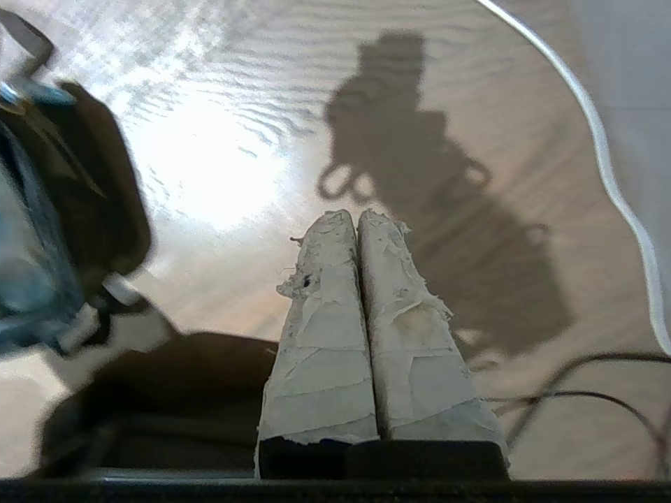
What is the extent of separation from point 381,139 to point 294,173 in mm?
114

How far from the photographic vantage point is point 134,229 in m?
0.545

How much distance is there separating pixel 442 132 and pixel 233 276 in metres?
0.320

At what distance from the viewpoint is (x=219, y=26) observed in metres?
0.491

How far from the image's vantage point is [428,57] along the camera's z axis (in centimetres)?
53.4

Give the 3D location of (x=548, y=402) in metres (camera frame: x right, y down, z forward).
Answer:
(0.341, 0.243, 0.735)

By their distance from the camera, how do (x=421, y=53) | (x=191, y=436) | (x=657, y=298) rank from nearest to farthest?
(x=191, y=436) < (x=421, y=53) < (x=657, y=298)

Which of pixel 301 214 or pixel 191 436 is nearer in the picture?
pixel 191 436

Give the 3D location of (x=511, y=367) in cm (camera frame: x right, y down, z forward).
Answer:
(26.7, 17.6, 69.7)

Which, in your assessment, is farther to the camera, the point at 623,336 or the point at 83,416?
the point at 623,336

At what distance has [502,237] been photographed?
2.040 ft

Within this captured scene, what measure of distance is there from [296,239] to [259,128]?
145mm

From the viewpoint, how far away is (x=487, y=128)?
0.572 meters

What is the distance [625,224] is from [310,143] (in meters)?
0.458

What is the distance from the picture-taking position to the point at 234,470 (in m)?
0.391

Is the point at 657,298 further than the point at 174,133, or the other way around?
the point at 657,298

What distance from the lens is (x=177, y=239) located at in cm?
55.6

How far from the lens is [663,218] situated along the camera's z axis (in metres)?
0.587

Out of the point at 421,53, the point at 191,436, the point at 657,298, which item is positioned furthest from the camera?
the point at 657,298

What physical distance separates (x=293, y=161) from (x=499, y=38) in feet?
0.928

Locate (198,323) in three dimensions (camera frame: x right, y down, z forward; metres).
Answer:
(-0.182, 0.095, 0.594)

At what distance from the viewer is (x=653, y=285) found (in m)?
0.679

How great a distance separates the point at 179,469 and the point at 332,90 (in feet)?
1.390
